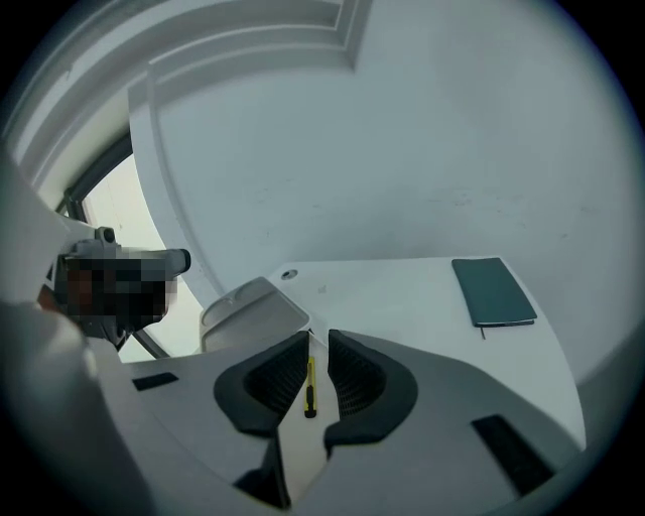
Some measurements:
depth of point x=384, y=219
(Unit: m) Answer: 0.767 meters
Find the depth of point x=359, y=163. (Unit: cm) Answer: 65.3 centimeters
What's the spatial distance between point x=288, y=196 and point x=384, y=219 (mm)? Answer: 502 millimeters
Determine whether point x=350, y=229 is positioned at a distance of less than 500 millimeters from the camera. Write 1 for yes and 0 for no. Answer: 0
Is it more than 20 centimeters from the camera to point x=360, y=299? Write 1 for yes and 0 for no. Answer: 1
